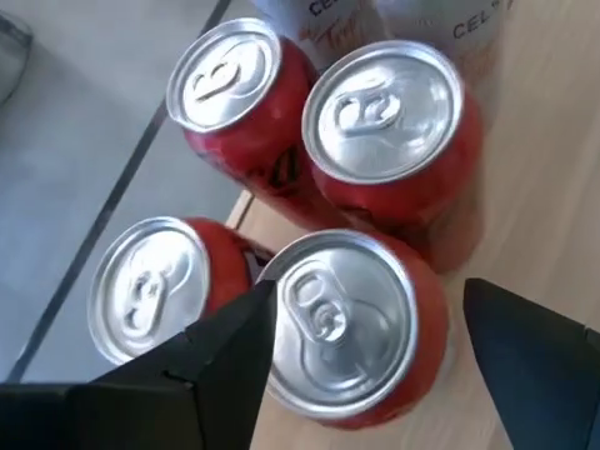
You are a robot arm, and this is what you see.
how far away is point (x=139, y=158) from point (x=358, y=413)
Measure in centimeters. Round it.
185cm
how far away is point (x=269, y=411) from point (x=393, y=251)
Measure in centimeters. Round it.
17cm
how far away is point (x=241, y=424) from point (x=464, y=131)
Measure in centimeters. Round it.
10cm
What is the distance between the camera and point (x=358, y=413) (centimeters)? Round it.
10cm
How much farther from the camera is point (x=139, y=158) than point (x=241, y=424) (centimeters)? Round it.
171cm
